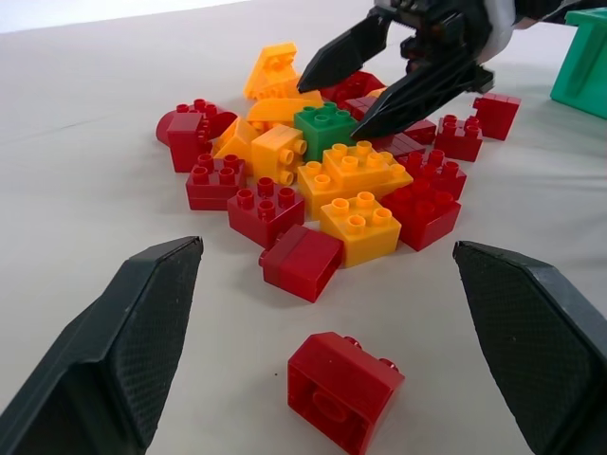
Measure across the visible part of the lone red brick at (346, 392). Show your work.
True size ≈ 3.2 cm
Endpoints: (289, 358), (381, 414)
Apparent size = √((381 - 289)² + (414 - 358)²) = 108 px
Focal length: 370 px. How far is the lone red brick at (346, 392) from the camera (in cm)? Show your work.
Distance from the camera = focal length × true size / apparent size = 370 × 3.2 / 108 = 11.0 cm
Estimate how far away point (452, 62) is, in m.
0.214
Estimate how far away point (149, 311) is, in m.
0.067
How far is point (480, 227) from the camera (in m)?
0.220
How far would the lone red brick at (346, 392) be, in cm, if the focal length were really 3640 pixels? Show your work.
Distance from the camera = focal length × true size / apparent size = 3640 × 3.2 / 108 = 107.9 cm
